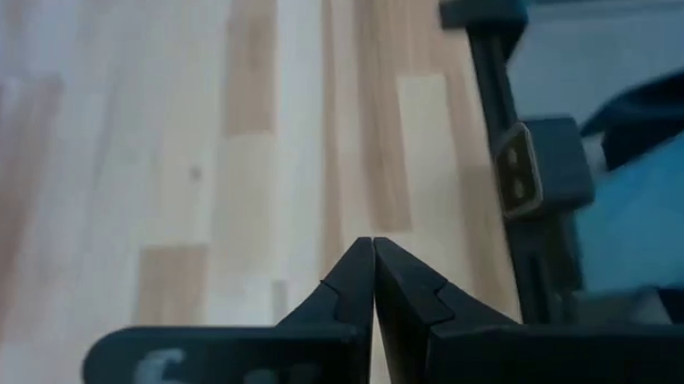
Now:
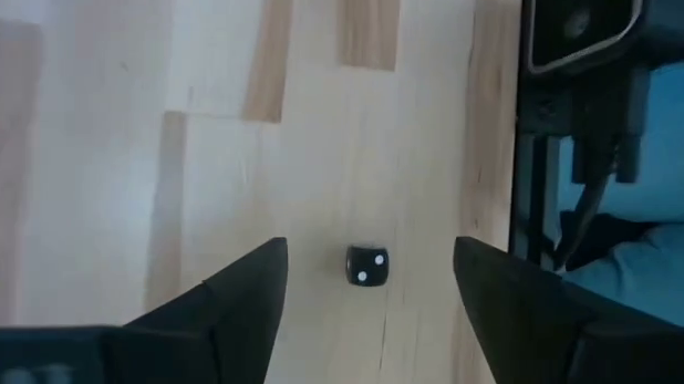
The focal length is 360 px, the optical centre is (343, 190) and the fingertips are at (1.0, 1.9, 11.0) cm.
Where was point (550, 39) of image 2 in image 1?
[508, 196]
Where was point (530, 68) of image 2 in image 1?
[504, 213]
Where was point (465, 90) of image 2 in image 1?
[464, 232]
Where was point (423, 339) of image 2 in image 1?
out of view
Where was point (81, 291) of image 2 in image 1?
out of view
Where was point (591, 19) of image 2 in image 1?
[522, 187]
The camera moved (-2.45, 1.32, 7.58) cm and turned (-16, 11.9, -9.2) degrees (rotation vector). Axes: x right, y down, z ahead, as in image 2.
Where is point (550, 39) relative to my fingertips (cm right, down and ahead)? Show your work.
In image 1: (508, 196)
Lens distortion: small
Without the rotation = (508, 196) rotated by (16, -11.9, 9.2) degrees = (432, 116)
Shift in x = 432 − 550 = -118 px
Pixels from centre = 432 − 343 = 89 px
Depth = (focal length × move right − pixels from centre × move ahead) ÷ shift = (360 × (-2.45) − 89 × 7.58) ÷ (-118) = (-882 − 674.62) ÷ (-118) = -1556.62 ÷ (-118) = 13.2 cm
Right of the camera = (x − centre x) × depth ÷ focal length = (550 − 343) × 13.2 ÷ 360 = 7.6 cm
Down from the camera = (y − centre y) × depth ÷ focal length = (39 − 190) × 13.2 ÷ 360 = -5.5 cm
From the fingertips = (right, down, depth) − fingertips = (7.6, -5.5, 13.2) − (1.0, 1.9, 11.0) = (6.6, -7.4, 2.2) cm
Between the fingers? no
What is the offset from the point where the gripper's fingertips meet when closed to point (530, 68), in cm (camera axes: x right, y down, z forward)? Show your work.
In image 1: (504, 213)
Lens distortion: small
Without the rotation = (504, 213) rotated by (16, -11.9, 9.2) degrees = (425, 132)
Shift in x = 425 − 530 = -105 px
Pixels from centre = 425 − 343 = 82 px
Depth = (focal length × move right − pixels from centre × move ahead) ÷ shift = (360 × (-2.45) − 82 × 7.58) ÷ (-105) = (-882 − 621.56) ÷ (-105) = -1503.56 ÷ (-105) = 14.3 cm
Right of the camera = (x − centre x) × depth ÷ focal length = (530 − 343) × 14.3 ÷ 360 = 7.4 cm
Down from the camera = (y − centre y) × depth ÷ focal length = (68 − 190) × 14.3 ÷ 360 = -4.8 cm
From the fingertips = (right, down, depth) − fingertips = (7.4, -4.8, 14.3) − (1.0, 1.9, 11.0) = (6.4, -6.7, 3.3) cm
Between the fingers? no
